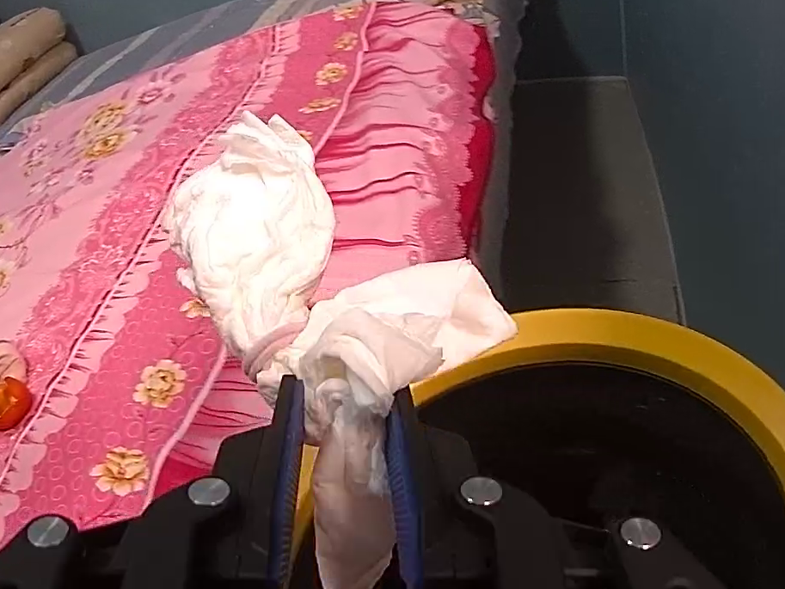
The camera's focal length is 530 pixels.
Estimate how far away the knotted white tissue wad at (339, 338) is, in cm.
14.4
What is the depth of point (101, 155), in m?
0.834
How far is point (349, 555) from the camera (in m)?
0.115
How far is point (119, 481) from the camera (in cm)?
33.4
